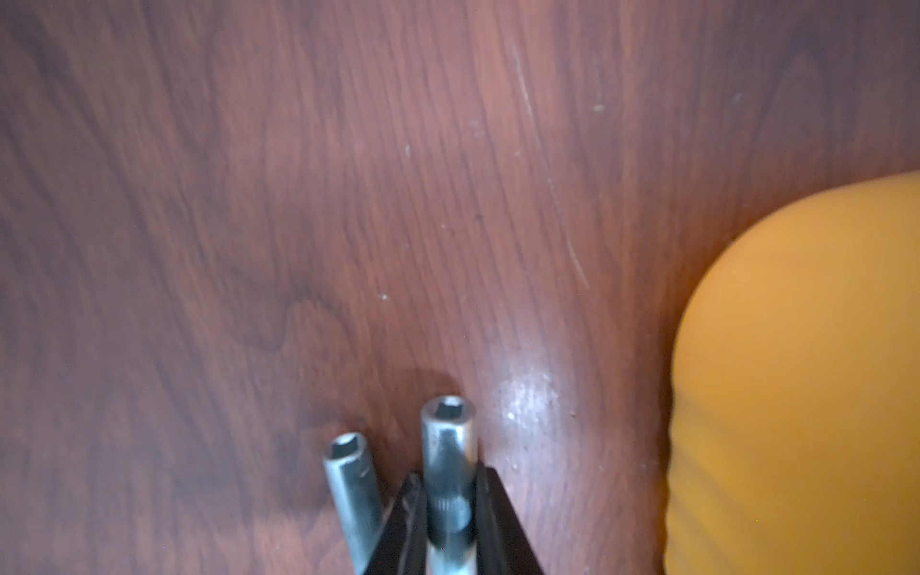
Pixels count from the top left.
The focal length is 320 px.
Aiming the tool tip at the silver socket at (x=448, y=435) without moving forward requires 0.2 centimeters left and 2.2 centimeters up.
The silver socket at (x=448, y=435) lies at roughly 8.1 centimeters from the camera.
